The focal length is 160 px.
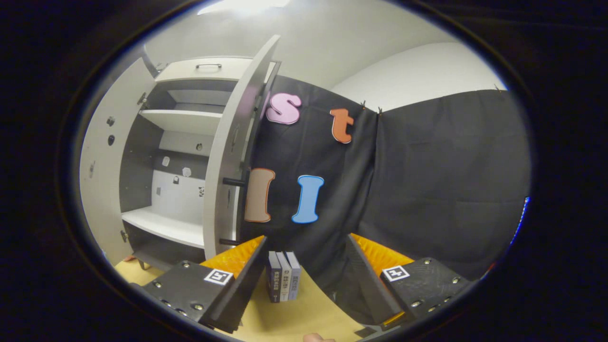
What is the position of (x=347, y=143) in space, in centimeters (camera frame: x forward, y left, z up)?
(86.7, -25.4, 21.1)

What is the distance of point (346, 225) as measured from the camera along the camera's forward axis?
2.744ft

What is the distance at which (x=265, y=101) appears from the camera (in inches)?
16.05

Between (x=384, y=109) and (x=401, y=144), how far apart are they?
472 mm

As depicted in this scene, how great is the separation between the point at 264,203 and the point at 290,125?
1.575 ft

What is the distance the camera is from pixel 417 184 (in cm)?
59.7

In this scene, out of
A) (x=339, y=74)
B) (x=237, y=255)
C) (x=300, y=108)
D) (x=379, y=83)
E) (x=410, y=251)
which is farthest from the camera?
(x=339, y=74)

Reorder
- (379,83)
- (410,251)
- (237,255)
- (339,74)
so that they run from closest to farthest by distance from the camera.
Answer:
(237,255) < (410,251) < (379,83) < (339,74)

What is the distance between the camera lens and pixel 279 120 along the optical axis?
74.8cm

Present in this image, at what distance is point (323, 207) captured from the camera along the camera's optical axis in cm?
81.7

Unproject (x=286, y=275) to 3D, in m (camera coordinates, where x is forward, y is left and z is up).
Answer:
(0.422, 0.065, -0.407)

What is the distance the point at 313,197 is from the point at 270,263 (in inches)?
17.79

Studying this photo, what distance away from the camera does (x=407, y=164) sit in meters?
0.673

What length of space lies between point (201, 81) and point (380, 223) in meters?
1.098

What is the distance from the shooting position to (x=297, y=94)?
80.0 cm

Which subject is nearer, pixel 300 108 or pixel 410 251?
pixel 410 251

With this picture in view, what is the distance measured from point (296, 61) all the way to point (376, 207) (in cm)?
187.1

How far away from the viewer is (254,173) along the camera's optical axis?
71.3cm

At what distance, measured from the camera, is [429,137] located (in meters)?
0.571

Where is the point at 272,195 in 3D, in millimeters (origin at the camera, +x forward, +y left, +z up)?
(738, 161, -123)

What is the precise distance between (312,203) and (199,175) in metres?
0.590

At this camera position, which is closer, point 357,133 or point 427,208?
point 427,208

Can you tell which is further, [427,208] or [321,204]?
[321,204]
